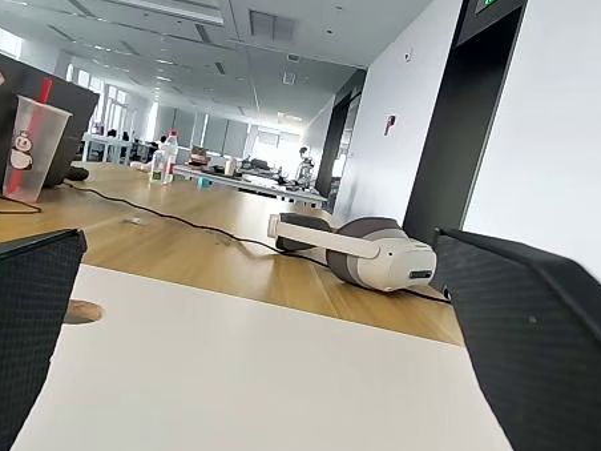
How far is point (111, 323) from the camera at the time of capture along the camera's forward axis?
0.31 m

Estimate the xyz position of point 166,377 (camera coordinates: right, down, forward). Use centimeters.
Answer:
(-8.7, 9.8, 25.7)

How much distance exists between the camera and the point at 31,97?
0.62 m

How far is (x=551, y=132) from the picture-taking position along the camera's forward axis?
1548 millimetres

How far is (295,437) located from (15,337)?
20.2 cm

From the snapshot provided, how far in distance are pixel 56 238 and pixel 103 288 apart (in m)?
0.33

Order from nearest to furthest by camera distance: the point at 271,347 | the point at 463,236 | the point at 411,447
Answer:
the point at 463,236 → the point at 411,447 → the point at 271,347

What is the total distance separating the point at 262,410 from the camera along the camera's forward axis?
25.1cm

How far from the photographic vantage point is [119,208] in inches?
30.14

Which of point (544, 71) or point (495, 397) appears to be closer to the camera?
point (495, 397)

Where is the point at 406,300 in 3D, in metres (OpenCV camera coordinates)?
(0.150, 0.107, 0.600)

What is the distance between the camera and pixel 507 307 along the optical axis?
0.07 meters

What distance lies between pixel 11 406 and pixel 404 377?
323 millimetres

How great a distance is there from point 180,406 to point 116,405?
0.04 metres

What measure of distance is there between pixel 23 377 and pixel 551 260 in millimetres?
94

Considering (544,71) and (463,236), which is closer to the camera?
(463,236)

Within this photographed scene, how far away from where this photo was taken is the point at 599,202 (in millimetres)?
1292

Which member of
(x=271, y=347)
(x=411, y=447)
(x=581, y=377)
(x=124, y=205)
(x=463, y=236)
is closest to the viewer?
(x=581, y=377)

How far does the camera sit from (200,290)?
0.43m

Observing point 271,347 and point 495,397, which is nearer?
point 495,397

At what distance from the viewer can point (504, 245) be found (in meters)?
0.08

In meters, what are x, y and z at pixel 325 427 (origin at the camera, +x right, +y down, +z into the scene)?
(0.014, 0.123, 0.251)
